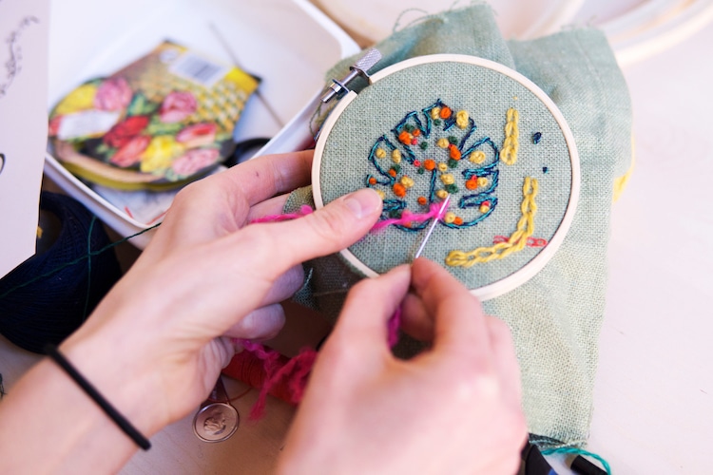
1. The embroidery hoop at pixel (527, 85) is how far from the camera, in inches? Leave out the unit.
15.5
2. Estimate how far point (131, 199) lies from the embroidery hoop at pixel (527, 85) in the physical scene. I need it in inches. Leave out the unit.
10.7
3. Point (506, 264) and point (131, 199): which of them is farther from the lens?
point (131, 199)
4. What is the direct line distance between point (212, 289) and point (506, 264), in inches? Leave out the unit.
5.5
